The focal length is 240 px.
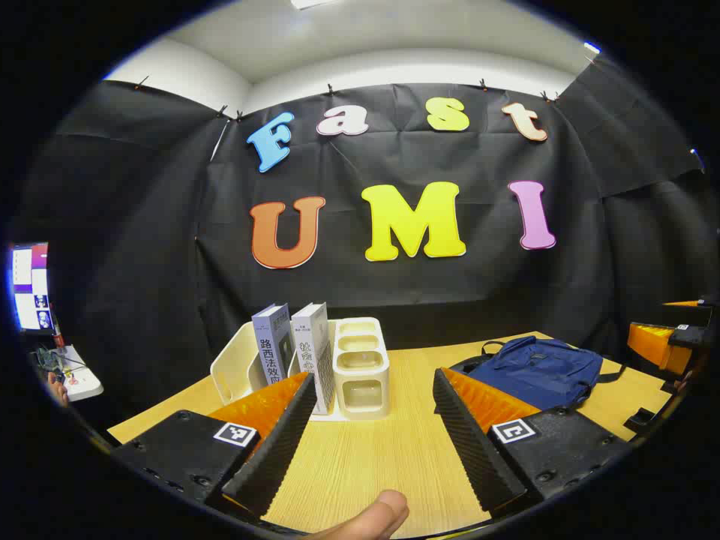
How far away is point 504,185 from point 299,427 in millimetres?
913

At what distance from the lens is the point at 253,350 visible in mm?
539

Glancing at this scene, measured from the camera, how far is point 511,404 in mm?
79

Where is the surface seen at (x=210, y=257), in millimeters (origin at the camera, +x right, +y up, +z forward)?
(-618, 59, 837)

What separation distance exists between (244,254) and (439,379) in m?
0.88

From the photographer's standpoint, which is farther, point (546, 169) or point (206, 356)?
point (206, 356)

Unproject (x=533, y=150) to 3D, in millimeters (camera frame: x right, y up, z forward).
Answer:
(653, 528, 609)

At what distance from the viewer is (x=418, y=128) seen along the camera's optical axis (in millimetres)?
763

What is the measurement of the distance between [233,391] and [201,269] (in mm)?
659

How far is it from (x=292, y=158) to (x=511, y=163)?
33.75 inches

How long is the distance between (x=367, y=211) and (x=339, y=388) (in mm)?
640

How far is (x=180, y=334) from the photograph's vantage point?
715mm

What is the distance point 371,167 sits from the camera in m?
0.79

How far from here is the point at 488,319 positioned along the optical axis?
717mm

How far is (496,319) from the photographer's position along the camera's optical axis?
711 mm

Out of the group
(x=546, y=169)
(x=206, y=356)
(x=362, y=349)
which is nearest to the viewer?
(x=362, y=349)

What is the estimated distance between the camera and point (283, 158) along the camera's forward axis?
85.6 centimetres

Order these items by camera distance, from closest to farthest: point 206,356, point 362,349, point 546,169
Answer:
point 362,349
point 546,169
point 206,356

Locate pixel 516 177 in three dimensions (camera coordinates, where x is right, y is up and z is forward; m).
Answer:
(0.560, 0.387, 0.660)

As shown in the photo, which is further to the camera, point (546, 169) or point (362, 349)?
point (546, 169)

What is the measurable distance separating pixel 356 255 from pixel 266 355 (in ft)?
1.67

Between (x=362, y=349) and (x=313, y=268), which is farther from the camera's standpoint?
(x=313, y=268)

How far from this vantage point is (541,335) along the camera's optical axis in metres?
0.61
